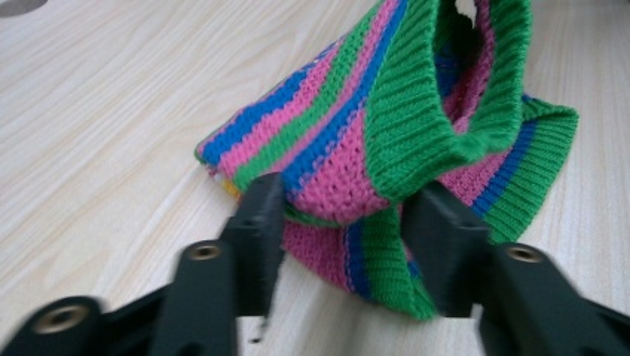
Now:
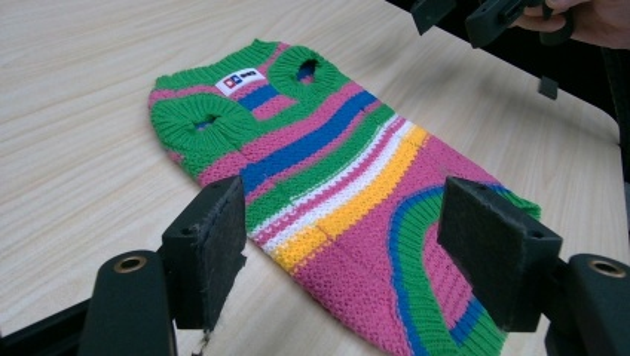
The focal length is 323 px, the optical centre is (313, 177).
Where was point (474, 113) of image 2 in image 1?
hidden
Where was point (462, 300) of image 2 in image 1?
hidden
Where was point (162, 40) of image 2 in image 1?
[60, 61]
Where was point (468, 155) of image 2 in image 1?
hidden
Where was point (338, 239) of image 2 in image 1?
hidden
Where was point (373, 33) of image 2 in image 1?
out of view
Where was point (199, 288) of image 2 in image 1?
on the gripper
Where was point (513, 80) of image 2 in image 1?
out of view
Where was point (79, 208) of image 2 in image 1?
out of view
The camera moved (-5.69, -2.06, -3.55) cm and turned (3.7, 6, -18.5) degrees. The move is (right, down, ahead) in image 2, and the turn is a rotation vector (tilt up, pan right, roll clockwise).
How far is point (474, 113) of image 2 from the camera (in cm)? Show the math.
Same point in image 1: hidden, so can't triangulate
Depth by eye ≈ 30.7 cm
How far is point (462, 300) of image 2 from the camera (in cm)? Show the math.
Same point in image 1: hidden, so can't triangulate
Depth by eye ≈ 17.4 cm
